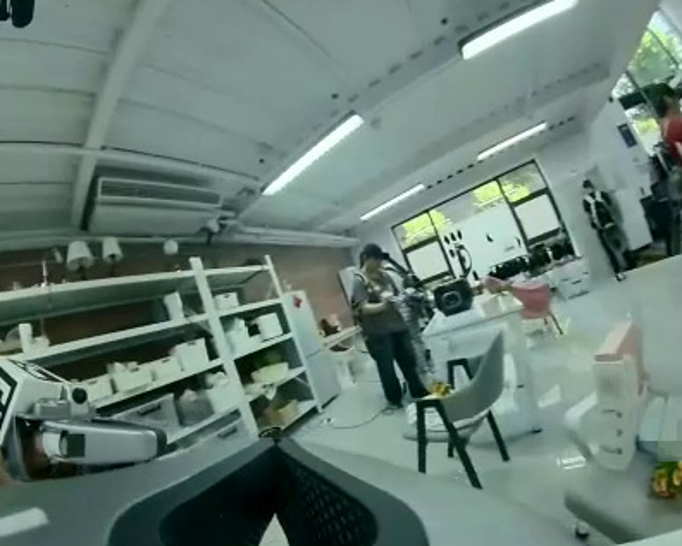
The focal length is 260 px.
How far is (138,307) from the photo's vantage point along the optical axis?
2046mm

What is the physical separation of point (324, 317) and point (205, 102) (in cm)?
369.6

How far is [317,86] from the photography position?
6.803ft

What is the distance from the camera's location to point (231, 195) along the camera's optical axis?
9.928ft

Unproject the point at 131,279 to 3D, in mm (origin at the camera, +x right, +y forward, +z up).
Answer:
(-1609, 1631, -3)

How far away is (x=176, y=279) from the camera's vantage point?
2.021 m

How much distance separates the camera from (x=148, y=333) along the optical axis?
163.5cm

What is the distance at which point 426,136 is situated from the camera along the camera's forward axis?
3.532 meters

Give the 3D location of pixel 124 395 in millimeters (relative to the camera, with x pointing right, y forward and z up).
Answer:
(-1404, 1219, -783)

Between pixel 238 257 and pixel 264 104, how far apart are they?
2069 mm

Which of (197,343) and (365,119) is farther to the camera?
(365,119)

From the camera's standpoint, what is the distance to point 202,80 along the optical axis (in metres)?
1.503

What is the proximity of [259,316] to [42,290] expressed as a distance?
2.164 metres

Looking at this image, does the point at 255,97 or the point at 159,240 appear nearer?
the point at 255,97

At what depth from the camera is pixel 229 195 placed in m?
3.009

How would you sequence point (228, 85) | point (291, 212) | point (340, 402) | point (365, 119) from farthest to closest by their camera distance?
1. point (291, 212)
2. point (340, 402)
3. point (365, 119)
4. point (228, 85)

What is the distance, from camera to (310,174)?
3.419m

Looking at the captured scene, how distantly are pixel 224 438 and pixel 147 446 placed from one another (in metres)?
2.081

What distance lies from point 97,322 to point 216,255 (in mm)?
1712

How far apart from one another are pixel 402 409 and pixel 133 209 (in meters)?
3.111

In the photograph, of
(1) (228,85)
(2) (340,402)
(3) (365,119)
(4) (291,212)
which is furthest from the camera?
(4) (291,212)

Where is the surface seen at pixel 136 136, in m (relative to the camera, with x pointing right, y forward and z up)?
(-1.519, 1.588, 1.152)

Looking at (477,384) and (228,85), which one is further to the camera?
(228,85)
